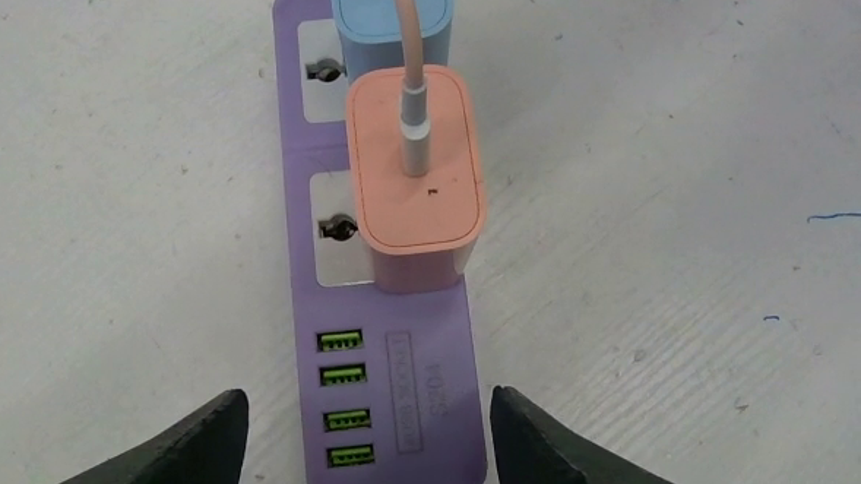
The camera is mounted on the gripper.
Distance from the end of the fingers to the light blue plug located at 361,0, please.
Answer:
9.5 cm.
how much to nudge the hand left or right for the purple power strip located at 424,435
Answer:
Right by 1.4 cm.
